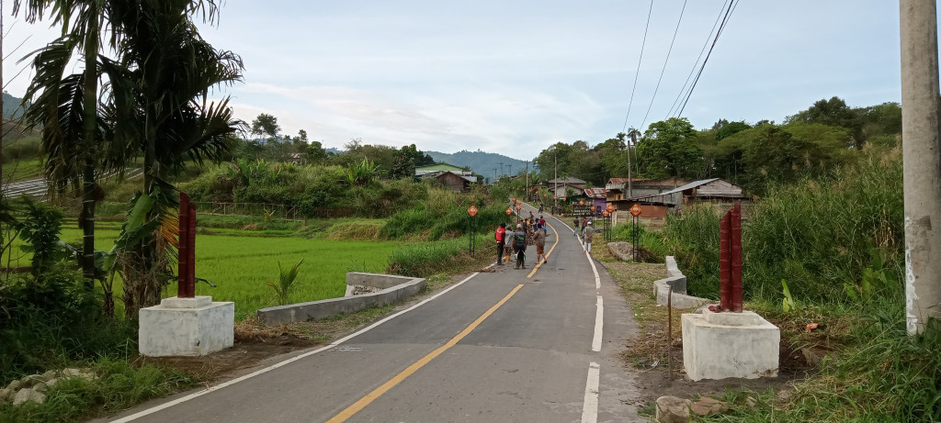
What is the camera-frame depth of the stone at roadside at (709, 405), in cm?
486.5
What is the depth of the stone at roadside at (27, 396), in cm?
513.3
